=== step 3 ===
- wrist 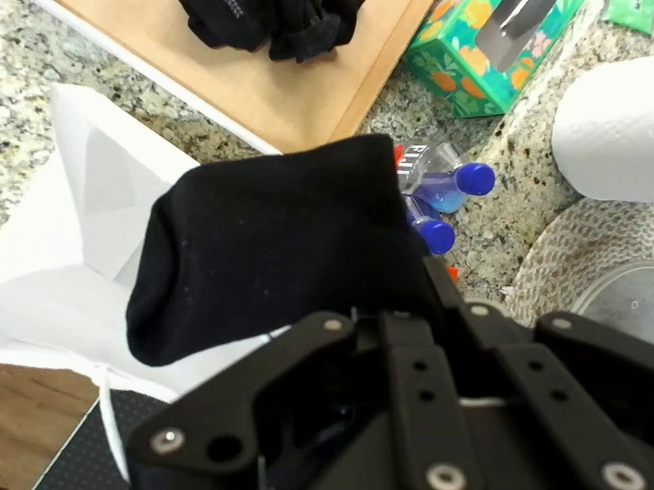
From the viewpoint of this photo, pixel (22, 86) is 46.7 centimetres away.
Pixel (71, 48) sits 47.6 centimetres from the camera.
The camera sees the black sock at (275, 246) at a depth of 15.3 centimetres.
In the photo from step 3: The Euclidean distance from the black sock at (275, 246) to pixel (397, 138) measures 49.6 centimetres.
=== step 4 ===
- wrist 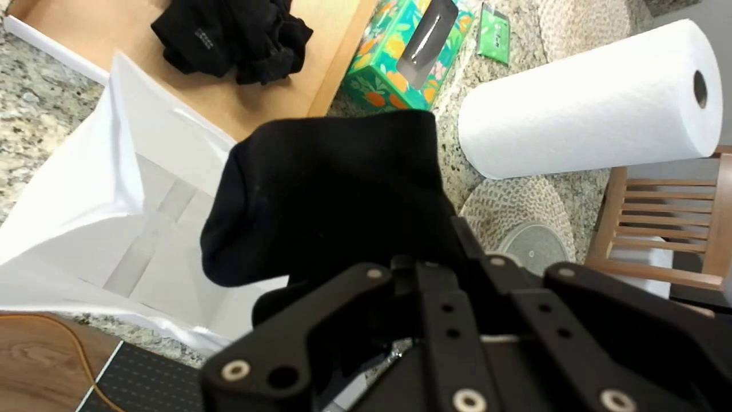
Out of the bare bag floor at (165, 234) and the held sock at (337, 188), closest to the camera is the held sock.
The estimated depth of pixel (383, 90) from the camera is 60.5 centimetres.
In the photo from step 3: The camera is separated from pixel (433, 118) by 63.3 centimetres.
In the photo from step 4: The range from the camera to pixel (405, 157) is 14.8 centimetres.
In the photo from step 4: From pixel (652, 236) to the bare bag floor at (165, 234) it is 148.8 centimetres.
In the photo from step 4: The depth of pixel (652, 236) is 139.6 centimetres.
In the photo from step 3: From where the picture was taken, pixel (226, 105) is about 53.5 centimetres away.
